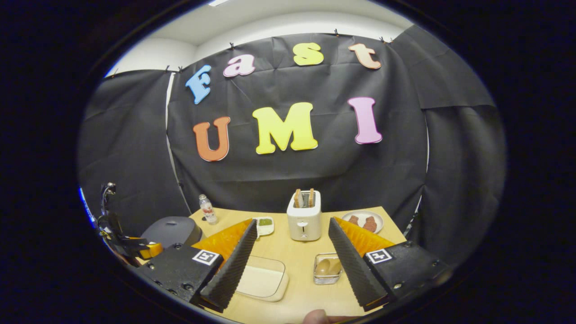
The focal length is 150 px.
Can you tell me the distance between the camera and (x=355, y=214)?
604 millimetres

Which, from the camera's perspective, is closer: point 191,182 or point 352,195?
point 352,195

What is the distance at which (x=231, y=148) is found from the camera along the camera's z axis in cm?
84.1

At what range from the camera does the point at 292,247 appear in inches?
18.86

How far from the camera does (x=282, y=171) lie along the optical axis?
32.36 inches

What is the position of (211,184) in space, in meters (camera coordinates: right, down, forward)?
(-0.542, 0.149, 0.887)

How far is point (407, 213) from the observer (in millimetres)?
728

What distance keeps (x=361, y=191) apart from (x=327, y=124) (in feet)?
1.59

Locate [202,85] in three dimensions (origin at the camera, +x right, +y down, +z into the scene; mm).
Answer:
(-641, -663, 763)

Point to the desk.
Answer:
(297, 288)

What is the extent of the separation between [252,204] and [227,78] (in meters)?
0.99

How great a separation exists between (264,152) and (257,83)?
51.0 cm

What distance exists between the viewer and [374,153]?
28.52 inches

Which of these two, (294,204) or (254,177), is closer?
(294,204)

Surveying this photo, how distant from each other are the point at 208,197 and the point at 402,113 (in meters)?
1.48

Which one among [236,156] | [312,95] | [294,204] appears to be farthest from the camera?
[236,156]

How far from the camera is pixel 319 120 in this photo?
768 mm

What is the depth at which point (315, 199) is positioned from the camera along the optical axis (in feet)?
1.87
